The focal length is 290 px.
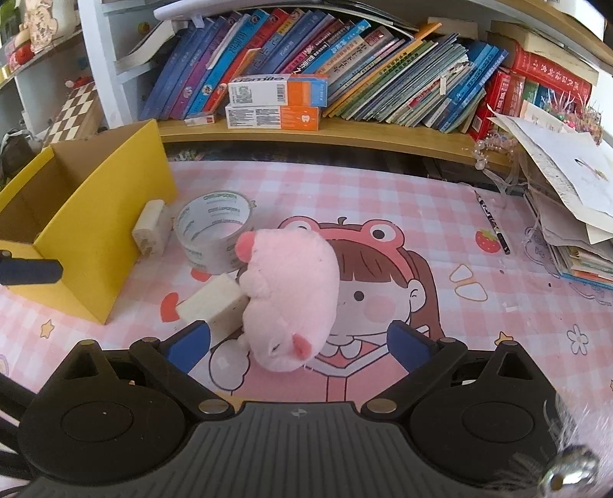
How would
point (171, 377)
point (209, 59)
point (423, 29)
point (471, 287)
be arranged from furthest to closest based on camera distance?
1. point (209, 59)
2. point (423, 29)
3. point (471, 287)
4. point (171, 377)

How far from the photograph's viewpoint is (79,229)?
7.76 inches

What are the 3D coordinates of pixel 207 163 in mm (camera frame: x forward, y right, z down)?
(425, -144, -146)

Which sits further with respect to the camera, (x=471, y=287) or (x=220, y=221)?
(x=220, y=221)

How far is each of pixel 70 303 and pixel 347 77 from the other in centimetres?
47.5

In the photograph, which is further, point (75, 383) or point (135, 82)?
point (135, 82)

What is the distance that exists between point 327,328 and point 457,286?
159 millimetres

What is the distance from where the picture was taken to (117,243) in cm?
25.5

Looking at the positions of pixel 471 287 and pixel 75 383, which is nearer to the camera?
pixel 75 383

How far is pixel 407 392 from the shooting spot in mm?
61

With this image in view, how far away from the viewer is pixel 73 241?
0.629 feet

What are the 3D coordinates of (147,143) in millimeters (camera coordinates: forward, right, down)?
(283, -176, -130)

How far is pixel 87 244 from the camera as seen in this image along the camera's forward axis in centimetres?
21.0

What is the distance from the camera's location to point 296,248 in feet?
0.653

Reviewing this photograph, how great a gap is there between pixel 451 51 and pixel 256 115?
0.329 meters

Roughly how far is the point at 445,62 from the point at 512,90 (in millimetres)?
136

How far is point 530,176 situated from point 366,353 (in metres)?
0.344

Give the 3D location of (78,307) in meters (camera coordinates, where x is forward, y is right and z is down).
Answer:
(0.216, -0.214, 0.051)

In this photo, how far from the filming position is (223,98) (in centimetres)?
43.2

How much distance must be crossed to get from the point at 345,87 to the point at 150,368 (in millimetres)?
456

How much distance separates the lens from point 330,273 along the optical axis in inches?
7.97

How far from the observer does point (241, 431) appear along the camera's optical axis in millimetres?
47

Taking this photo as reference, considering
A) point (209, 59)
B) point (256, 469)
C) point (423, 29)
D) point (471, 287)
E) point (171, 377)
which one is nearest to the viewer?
point (256, 469)
